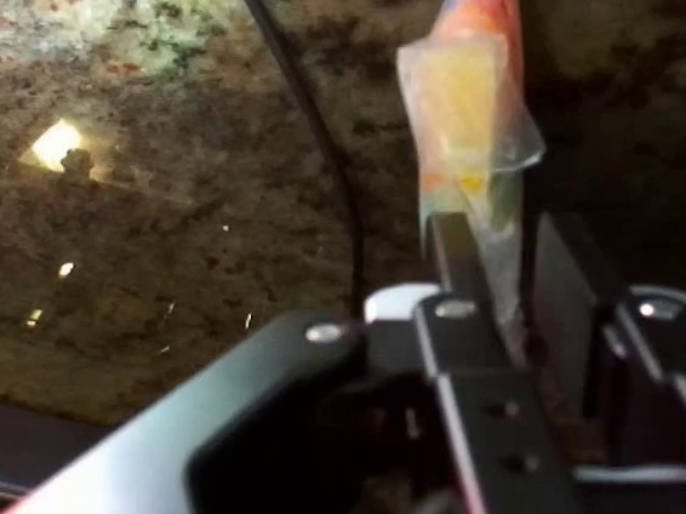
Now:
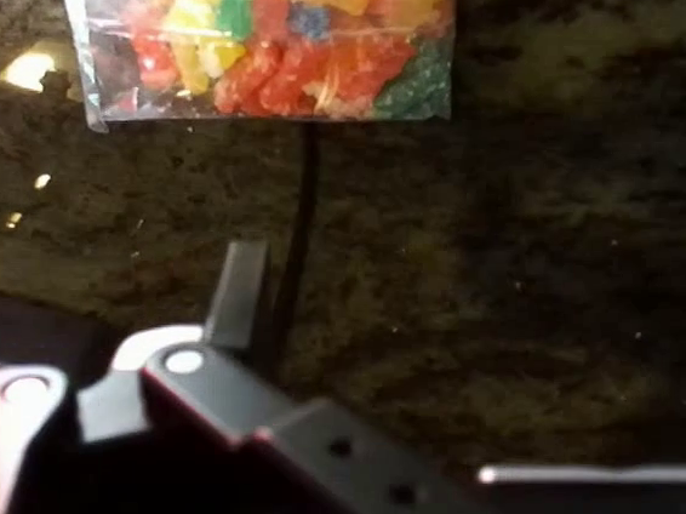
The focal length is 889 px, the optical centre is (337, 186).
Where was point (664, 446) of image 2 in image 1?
out of view
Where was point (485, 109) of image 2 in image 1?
[547, 201]
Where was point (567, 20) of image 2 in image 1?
[636, 104]
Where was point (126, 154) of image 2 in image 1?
[157, 255]
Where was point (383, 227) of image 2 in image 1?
hidden
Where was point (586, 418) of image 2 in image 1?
out of view
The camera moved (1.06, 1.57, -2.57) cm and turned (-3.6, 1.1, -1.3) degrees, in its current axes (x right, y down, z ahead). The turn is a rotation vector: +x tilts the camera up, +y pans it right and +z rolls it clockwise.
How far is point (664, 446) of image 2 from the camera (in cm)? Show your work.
In image 1: out of view, so can't triangulate
Depth by eye ≈ 39.0 cm
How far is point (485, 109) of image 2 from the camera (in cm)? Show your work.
In image 1: (547, 201)
Lens distortion: small
Without the rotation = (547, 201) rotated by (3.6, -1.1, 1.3) degrees = (529, 150)
Disparity in x = 529 - 485 = 44 px
Pixels from centre = 529 - 337 = 192 px
Depth = (focal length × move right - pixels from centre × move ahead) / disparity = (889 × 1.06 - 192 × (-2.57)) / 44 = (942.34 - (-493.44)) / 44 = 1435.78 / 44 = 32.6 cm
